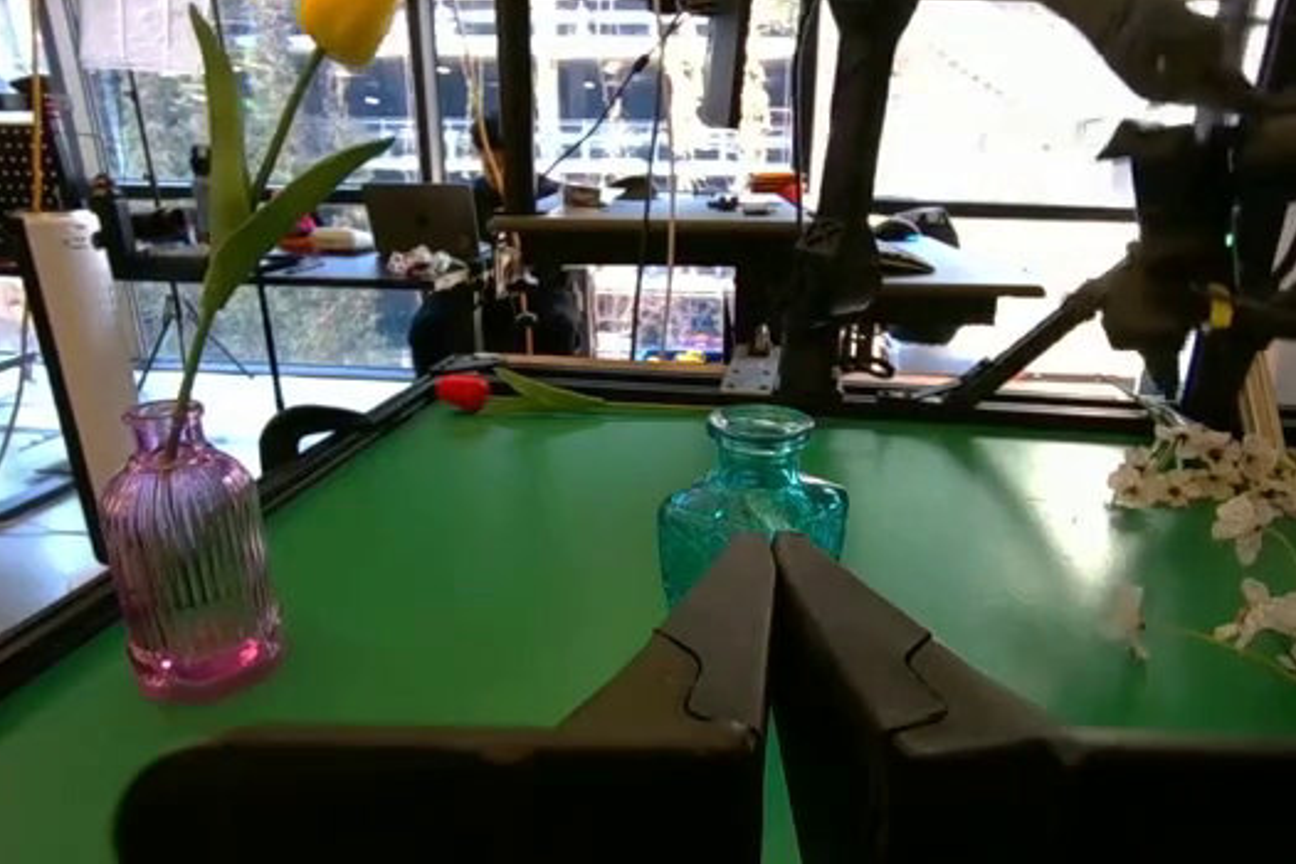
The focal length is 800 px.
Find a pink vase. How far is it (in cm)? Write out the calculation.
Position in the image: (178, 504)
Edges: (160, 403), (215, 697)
Span in pixels = √((215 - 160)² + (697 - 403)²) = 299 px
Actual span ≈ 13.3 cm
Depth = focal length · actual span / span in pixels = 800 · 13.3 / 299 = 35.6 cm
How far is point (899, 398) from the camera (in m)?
0.761
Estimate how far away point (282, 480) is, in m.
0.558
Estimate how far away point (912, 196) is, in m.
3.444
